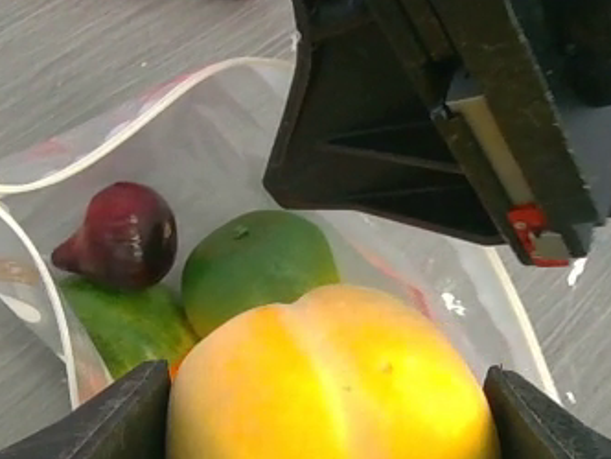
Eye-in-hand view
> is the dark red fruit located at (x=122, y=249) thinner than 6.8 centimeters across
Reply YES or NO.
YES
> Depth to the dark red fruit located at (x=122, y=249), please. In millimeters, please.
Maybe 321 millimeters.
